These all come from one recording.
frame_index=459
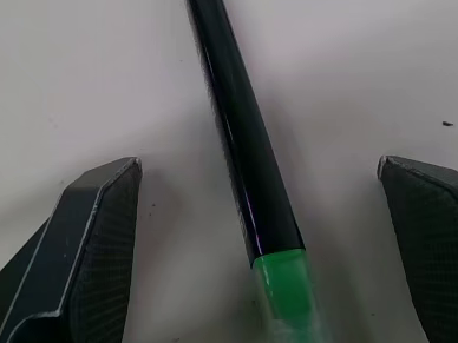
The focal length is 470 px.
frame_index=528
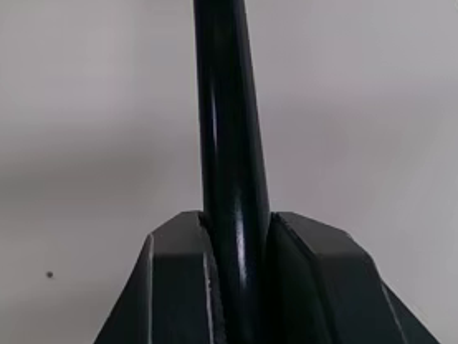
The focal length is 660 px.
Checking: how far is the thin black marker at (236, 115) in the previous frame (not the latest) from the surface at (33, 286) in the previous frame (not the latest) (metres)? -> 0.053
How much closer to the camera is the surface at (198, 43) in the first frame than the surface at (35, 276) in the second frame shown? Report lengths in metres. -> 0.075
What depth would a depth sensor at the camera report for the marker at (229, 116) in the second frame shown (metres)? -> 0.102
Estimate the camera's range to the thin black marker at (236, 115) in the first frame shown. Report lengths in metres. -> 0.096
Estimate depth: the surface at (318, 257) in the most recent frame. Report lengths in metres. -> 0.077
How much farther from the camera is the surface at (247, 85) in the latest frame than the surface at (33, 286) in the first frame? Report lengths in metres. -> 0.045
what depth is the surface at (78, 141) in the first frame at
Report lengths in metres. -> 0.113
